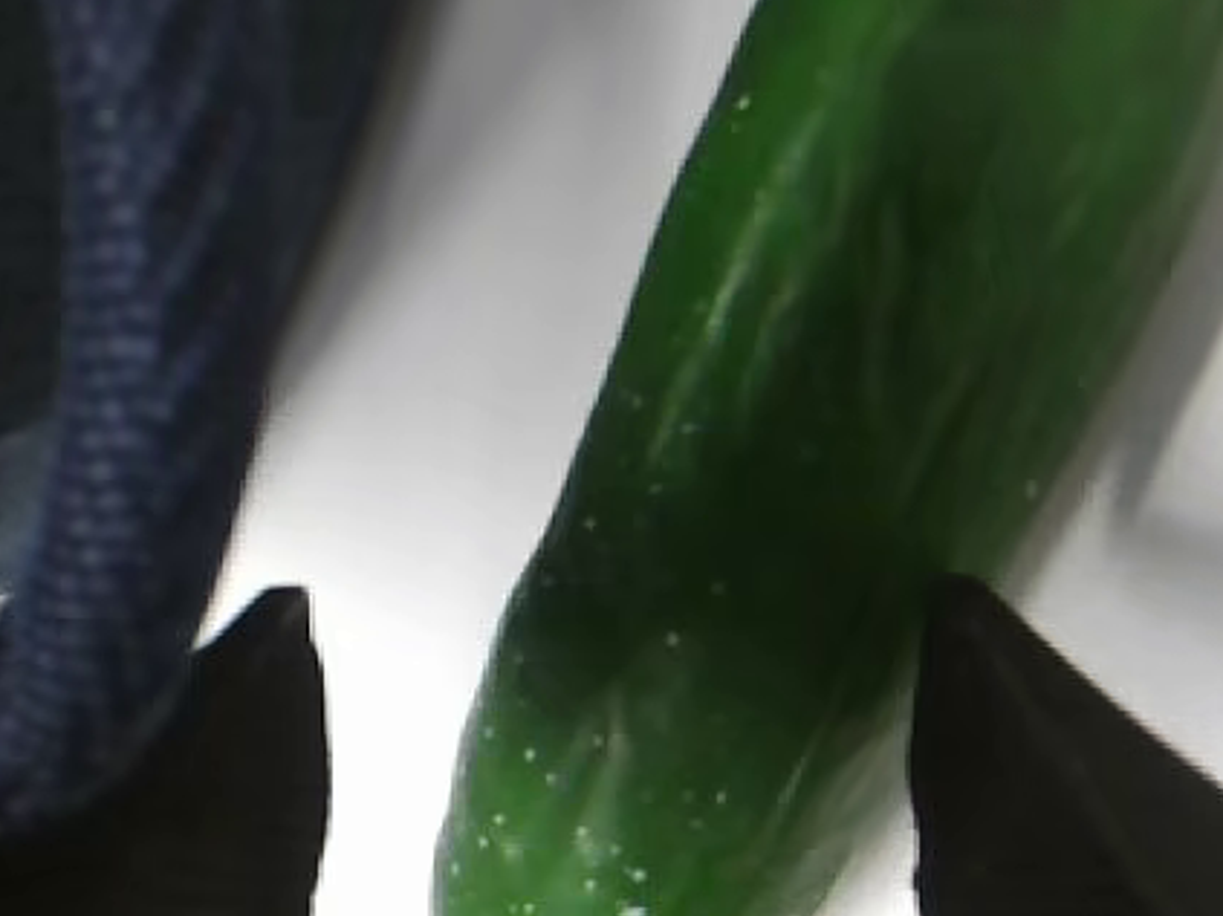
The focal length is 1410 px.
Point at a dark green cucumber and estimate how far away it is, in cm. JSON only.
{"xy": [935, 200], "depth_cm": 11.6}
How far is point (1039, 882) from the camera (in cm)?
8.9
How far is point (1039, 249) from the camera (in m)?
0.12
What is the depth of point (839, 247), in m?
0.12
